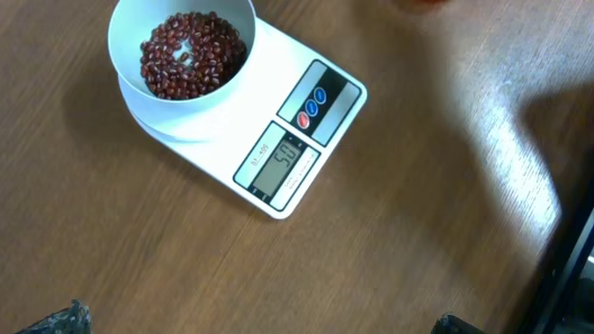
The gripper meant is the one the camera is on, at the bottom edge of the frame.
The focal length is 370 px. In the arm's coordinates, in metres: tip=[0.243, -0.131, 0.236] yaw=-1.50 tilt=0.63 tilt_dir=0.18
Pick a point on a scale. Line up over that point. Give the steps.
Scale: pixel (259, 140)
Going straight down, the gripper lands at: (285, 283)
Offset right in the picture ≈ -0.024 m
Offset up in the picture ≈ 0.130 m
Picture right, in the arm's axes = (cos(yaw), sin(yaw)) = (cos(-1.50), sin(-1.50)) = (0.071, -0.997)
Picture up, in the arm's axes = (-sin(yaw), cos(yaw)) = (0.997, 0.071)
Move = offset right · picture right + offset up · picture up = -0.024 · (0.071, -0.997) + 0.130 · (0.997, 0.071) = (0.128, 0.033) m
Goal = tip + move = (0.243, -0.131) + (0.128, 0.033) = (0.371, -0.098) m
Length of the move = √(0.128² + 0.033²) = 0.132 m
Lined up already (within 0.02 m)? 0.132 ≥ 0.02, so no
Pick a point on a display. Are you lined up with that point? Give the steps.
Display: pixel (284, 158)
Going straight down, the gripper lands at: (285, 283)
Offset right in the picture ≈ -0.001 m
Offset up in the picture ≈ 0.114 m
Picture right, in the arm's axes = (cos(yaw), sin(yaw)) = (cos(-1.50), sin(-1.50)) = (0.071, -0.997)
Picture up, in the arm's axes = (-sin(yaw), cos(yaw)) = (0.997, 0.071)
Move = offset right · picture right + offset up · picture up = -0.001 · (0.071, -0.997) + 0.114 · (0.997, 0.071) = (0.114, 0.009) m
Goal = tip + move = (0.243, -0.131) + (0.114, 0.009) = (0.357, -0.122) m
Length of the move = √(0.114² + 0.009²) = 0.114 m
Lined up (within 0.02 m)? 0.114 ≥ 0.02, so no
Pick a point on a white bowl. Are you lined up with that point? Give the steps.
White bowl: pixel (128, 21)
Going straight down, the gripper lands at: (285, 283)
Offset right in the picture ≈ -0.130 m
Offset up in the picture ≈ 0.218 m
Picture right, in the arm's axes = (cos(yaw), sin(yaw)) = (cos(-1.50), sin(-1.50)) = (0.071, -0.997)
Picture up, in the arm's axes = (-sin(yaw), cos(yaw)) = (0.997, 0.071)
Move = offset right · picture right + offset up · picture up = -0.130 · (0.071, -0.997) + 0.218 · (0.997, 0.071) = (0.208, 0.145) m
Goal = tip + move = (0.243, -0.131) + (0.208, 0.145) = (0.451, 0.014) m
Length of the move = √(0.208² + 0.145²) = 0.254 m
Lined up (within 0.02 m)? 0.254 ≥ 0.02, so no
